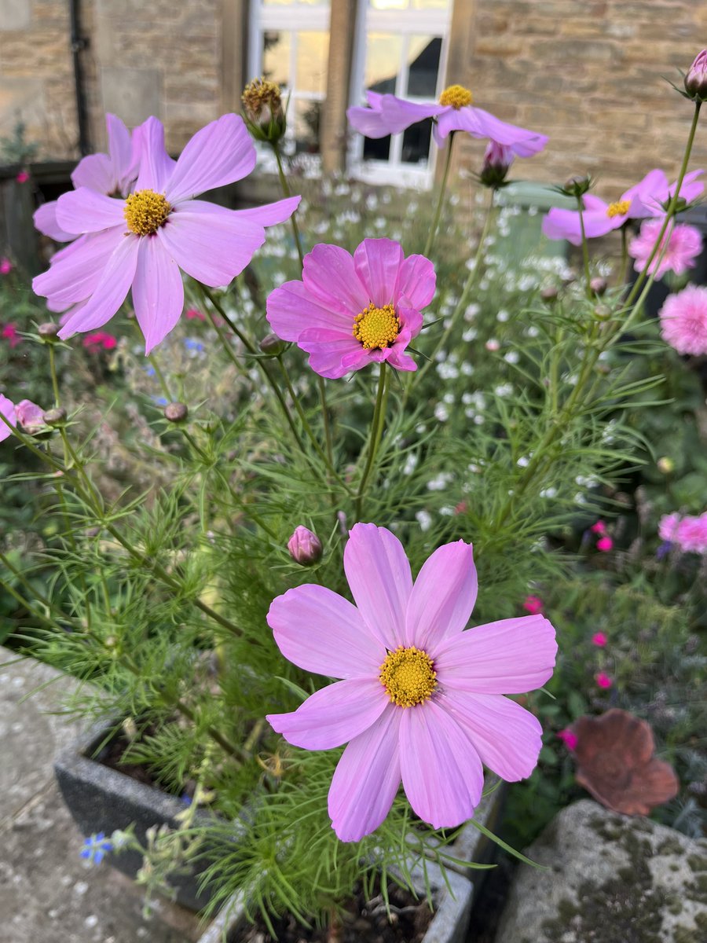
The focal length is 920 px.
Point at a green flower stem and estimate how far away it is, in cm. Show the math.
Position in the image: (373, 434)
Edge pixels: (357, 519), (386, 364)
Size in pixels = sqrt((386 - 357)^2 + (519 - 364)^2) = 158 px
Actual size: about 4.7 cm
Depth = focal length * actual size / size in pixels = 920 * 4.7 / 158 = 27.4 cm
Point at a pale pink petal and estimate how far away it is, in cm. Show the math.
Position in the image: (367, 779)
Edge pixels: (344, 840), (393, 704)
Size in pixels = sqrt((393 - 344)^2 + (840 - 704)^2) = 145 px
Actual size: about 3.9 cm
Depth = focal length * actual size / size in pixels = 920 * 3.9 / 145 = 24.7 cm
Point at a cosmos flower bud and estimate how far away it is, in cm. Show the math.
Position in the image: (264, 110)
Edge pixels: (256, 78), (272, 143)
Size in pixels = sqrt((272 - 256)^2 + (143 - 78)^2) = 67 px
Actual size: about 2.2 cm
Depth = focal length * actual size / size in pixels = 920 * 2.2 / 67 = 30.2 cm
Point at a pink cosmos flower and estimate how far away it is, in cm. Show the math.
Position in the image: (409, 684)
Edge pixels: (353, 529), (463, 820)
Size in pixels = sqrt((463 - 353)^2 + (820 - 529)^2) = 311 px
Actual size: about 8.6 cm
Depth = focal length * actual size / size in pixels = 920 * 8.6 / 311 = 25.4 cm
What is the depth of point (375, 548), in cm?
26.0
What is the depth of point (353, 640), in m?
0.264
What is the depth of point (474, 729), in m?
0.250
